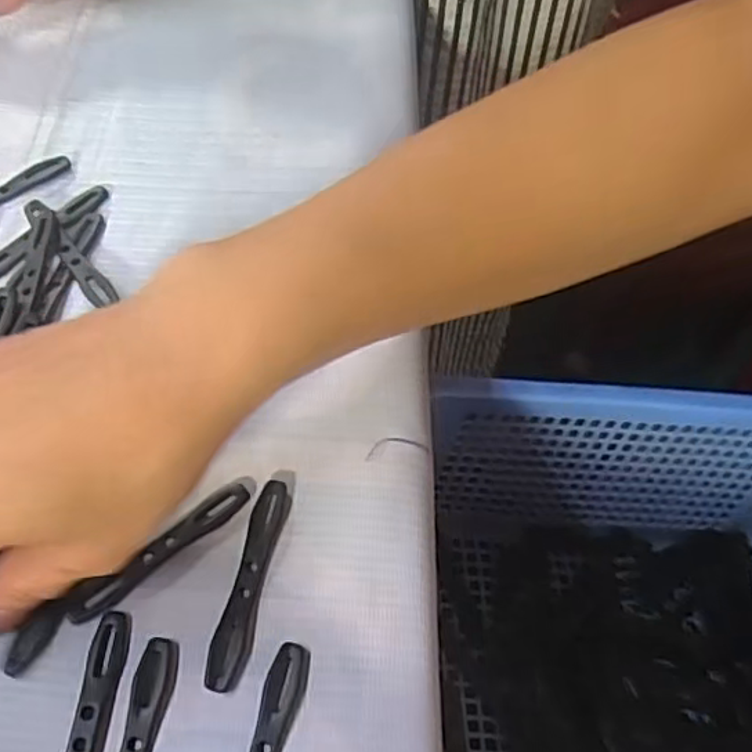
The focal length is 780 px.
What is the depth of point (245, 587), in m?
0.249
